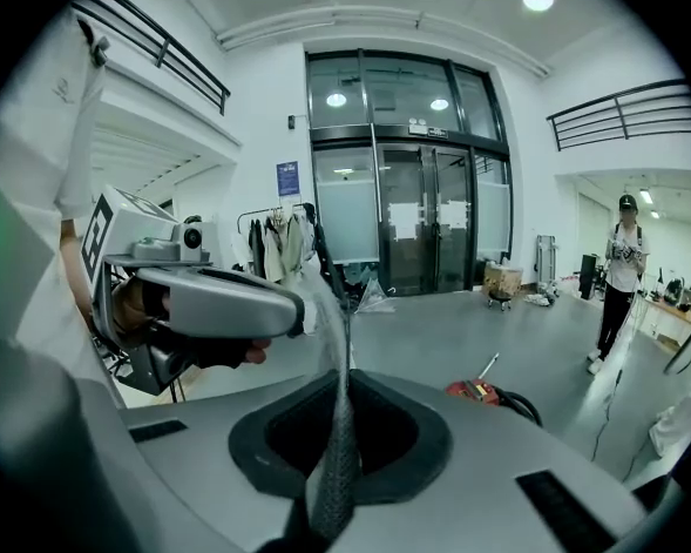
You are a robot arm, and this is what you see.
Pixel (352, 202) lies at a distance from the vacuum cleaner @ (476, 392) of about 8.6 feet.
The depth of the vacuum cleaner @ (476, 392) is 2.0 feet.
From the look of it, pixel (229, 307) is 0.3 feet from the camera.
Pixel (347, 262) appears at a camera distance of 9.3 feet.
The depth of pixel (359, 148) is 7.9 feet.
The real-world distance between pixel (425, 197) and pixel (481, 187) is approximately 3.9 feet.
From the viewpoint of this photo, pixel (429, 211) is 8.6 feet away.
